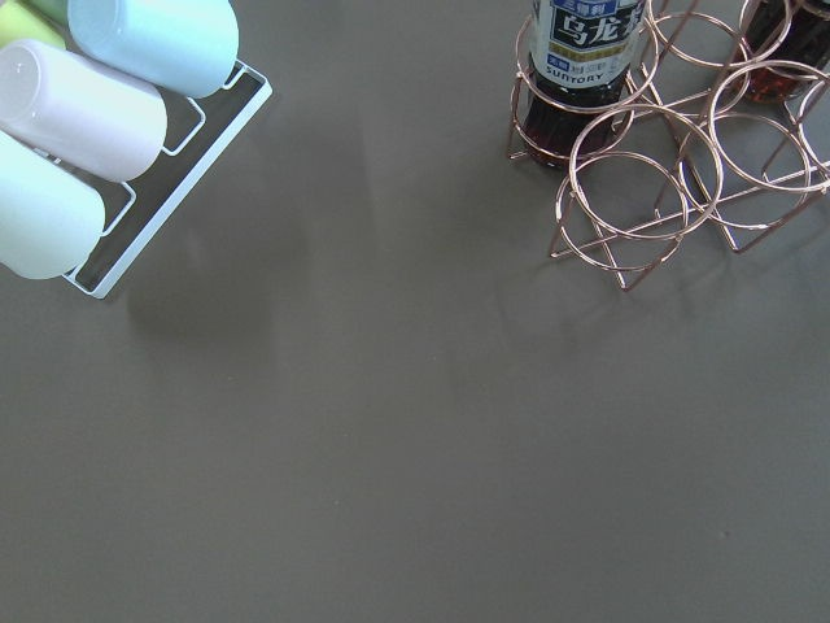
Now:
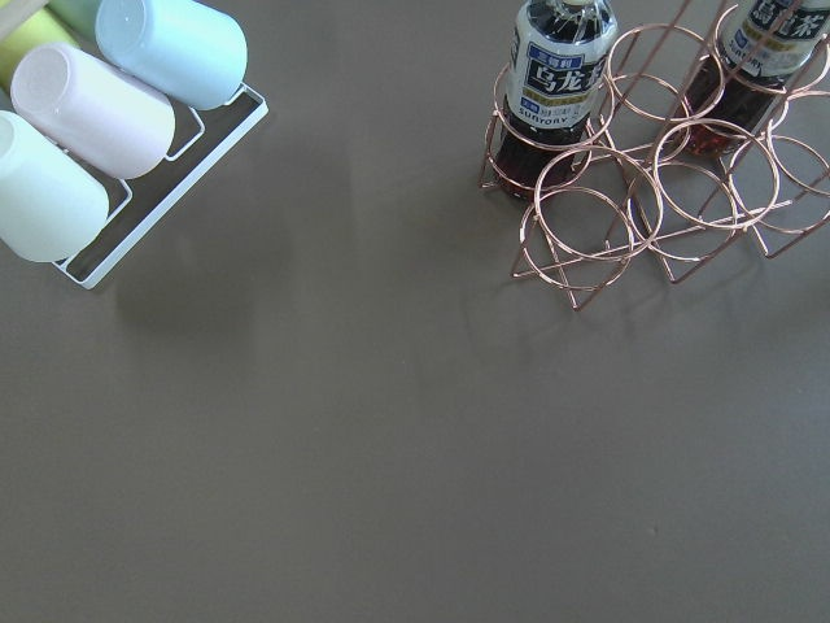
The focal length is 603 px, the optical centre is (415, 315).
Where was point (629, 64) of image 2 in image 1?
[673, 3]
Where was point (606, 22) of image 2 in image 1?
out of view
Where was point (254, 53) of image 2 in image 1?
[249, 30]
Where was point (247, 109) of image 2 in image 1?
[249, 91]
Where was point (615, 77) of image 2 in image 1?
[657, 19]
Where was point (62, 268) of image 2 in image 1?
[71, 278]
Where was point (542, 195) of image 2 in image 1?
[579, 164]
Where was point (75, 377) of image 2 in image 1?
[92, 393]
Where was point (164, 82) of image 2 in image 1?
[148, 72]
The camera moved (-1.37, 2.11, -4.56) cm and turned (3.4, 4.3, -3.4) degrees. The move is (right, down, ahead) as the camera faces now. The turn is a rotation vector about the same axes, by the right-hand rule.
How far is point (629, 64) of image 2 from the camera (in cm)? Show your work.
Match in image 1: (673, 3)
Lens distortion: small
Corrected for the turn = (673, 3) rotated by (-3.4, -4.3, 3.4) degrees = (631, 69)
Parallax in y = 69 - 64 = 5 px, too small to triangulate
Depth by eye ≈ 58.8 cm
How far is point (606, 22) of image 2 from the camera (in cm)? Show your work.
Match in image 1: out of view, so can't triangulate
Depth by eye ≈ 37.1 cm
